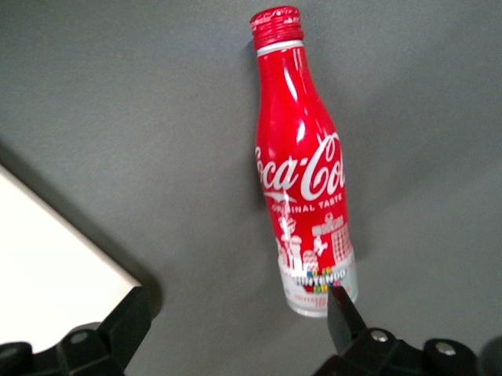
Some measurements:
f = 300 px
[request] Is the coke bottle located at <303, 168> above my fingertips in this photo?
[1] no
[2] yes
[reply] [2] yes
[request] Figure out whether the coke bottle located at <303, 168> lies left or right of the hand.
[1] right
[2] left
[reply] [1] right
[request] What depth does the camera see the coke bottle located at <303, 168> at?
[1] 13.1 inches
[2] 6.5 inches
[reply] [2] 6.5 inches
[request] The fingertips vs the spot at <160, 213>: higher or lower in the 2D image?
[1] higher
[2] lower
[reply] [2] lower
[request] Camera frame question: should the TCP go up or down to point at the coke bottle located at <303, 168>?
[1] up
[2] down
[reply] [1] up
